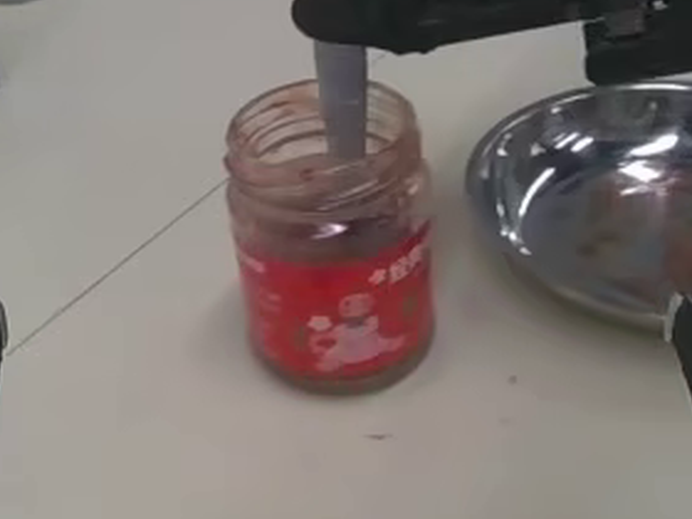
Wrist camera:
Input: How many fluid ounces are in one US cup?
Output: 8 fluid ounces
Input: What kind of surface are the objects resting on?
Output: They are on a plain, off-white surface with a thin dark line across it.
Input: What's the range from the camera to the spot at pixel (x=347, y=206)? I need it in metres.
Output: 0.249 m.
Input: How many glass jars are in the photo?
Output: One
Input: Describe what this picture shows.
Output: A grey utensil held by a black gripper dips into an open glass jar with a red label, next to a shiny metal bowl.
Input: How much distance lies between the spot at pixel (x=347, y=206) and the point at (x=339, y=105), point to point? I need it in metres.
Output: 0.030 m.
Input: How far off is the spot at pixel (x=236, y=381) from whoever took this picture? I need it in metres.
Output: 0.302 m.
